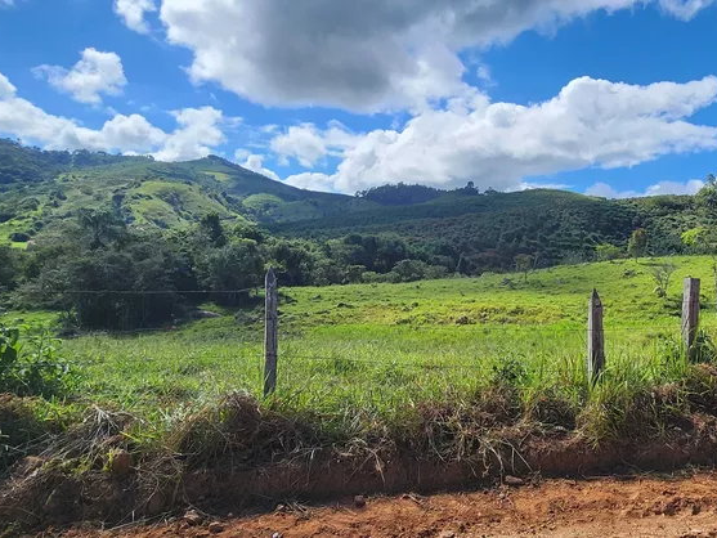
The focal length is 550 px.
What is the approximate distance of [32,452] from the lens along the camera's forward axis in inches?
177

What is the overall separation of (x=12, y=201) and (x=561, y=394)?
93.7 metres

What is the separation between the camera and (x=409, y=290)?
5963cm

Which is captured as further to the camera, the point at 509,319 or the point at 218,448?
the point at 509,319

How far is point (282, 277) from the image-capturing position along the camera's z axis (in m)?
66.0

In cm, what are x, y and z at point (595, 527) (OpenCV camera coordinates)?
(162, 176, 361)

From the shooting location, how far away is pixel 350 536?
371 centimetres

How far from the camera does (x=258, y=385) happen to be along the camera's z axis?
524 centimetres

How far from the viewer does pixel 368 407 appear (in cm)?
470

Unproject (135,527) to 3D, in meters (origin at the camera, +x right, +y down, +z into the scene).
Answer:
(-1.51, 1.78, 4.00)

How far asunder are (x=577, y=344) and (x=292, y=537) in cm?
386

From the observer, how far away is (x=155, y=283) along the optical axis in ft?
131

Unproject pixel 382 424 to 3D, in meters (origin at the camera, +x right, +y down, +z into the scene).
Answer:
(0.22, 1.26, 4.51)

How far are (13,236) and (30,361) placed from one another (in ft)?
238

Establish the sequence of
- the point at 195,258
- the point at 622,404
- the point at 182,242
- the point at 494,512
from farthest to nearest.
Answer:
1. the point at 182,242
2. the point at 195,258
3. the point at 622,404
4. the point at 494,512

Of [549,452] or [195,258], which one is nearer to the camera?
[549,452]

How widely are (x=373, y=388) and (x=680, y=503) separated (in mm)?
2706

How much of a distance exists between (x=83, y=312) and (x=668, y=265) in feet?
173

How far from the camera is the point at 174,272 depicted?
147 feet

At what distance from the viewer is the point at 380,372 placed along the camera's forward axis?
6.51 m

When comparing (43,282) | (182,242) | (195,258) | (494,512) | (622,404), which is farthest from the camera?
(182,242)

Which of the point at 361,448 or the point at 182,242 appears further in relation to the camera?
the point at 182,242

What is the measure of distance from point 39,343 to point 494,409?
171 inches
